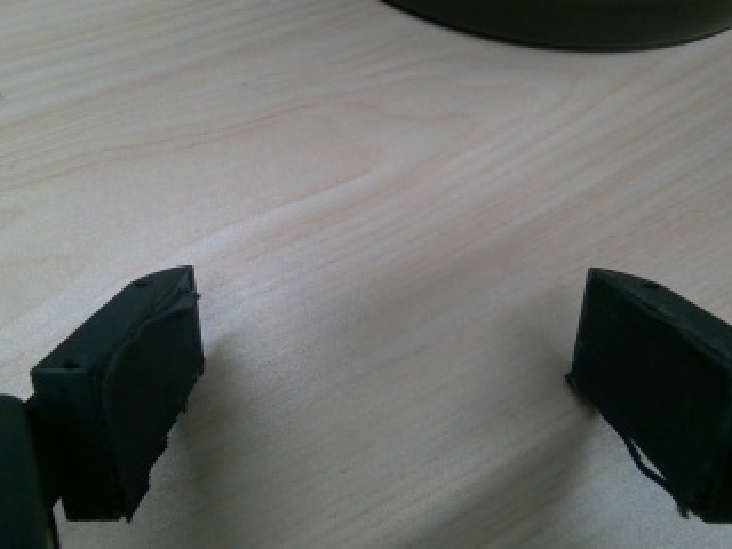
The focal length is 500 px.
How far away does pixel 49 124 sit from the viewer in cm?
13.5

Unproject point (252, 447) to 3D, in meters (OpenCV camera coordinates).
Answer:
(-0.023, 0.035, 0.099)

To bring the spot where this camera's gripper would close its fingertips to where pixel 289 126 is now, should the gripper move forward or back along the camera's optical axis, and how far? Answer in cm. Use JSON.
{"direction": "forward", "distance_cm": 2.4}

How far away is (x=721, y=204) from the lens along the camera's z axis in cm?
13.2

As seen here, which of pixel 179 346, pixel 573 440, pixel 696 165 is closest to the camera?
pixel 179 346

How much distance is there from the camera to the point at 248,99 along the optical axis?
0.14 metres

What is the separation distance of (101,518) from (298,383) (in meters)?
0.05

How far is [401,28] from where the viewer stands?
0.520 ft

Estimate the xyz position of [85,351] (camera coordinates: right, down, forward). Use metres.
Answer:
(-0.037, 0.010, 0.064)

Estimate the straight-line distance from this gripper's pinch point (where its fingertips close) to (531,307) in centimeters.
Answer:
3.3

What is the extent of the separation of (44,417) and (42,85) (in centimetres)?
12.2

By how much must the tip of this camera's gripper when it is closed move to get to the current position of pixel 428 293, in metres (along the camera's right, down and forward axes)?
(0.009, -0.003, 0.003)

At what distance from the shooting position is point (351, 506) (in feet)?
0.31

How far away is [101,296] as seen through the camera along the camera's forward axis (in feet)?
0.37

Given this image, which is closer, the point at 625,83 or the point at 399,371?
the point at 399,371

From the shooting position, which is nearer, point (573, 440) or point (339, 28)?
point (573, 440)

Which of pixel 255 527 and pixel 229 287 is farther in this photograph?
pixel 229 287

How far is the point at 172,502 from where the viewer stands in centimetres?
9.4

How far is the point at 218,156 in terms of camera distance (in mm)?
132

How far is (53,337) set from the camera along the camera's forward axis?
107mm

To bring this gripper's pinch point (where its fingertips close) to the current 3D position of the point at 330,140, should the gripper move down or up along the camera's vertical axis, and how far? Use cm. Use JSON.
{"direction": "up", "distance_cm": 4.4}

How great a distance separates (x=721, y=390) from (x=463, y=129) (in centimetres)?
9.5

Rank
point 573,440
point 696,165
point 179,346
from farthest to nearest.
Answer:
point 696,165 → point 573,440 → point 179,346

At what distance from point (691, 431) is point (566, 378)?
40 mm

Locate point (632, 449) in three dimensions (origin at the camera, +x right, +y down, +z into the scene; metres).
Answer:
(0.054, 0.035, 0.102)

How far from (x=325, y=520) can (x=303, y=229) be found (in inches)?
2.56

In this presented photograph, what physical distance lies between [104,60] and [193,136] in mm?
44
